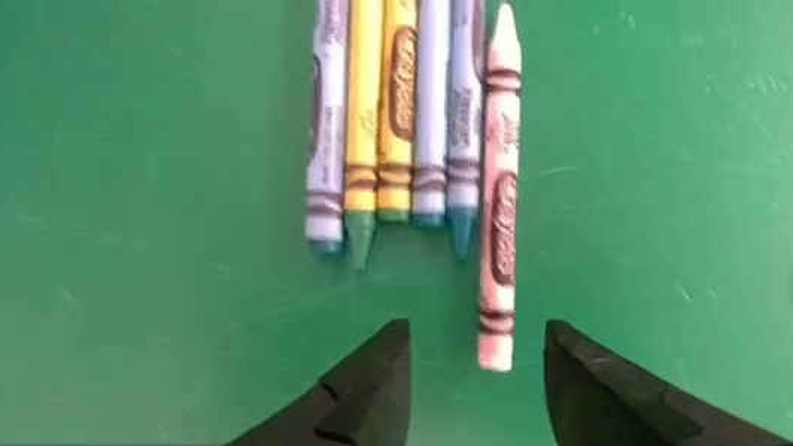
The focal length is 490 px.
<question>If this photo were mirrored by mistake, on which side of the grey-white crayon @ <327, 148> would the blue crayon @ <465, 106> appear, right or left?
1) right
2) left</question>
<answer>2) left</answer>
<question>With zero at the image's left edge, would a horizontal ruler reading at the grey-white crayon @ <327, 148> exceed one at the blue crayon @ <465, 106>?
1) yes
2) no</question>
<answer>2) no</answer>
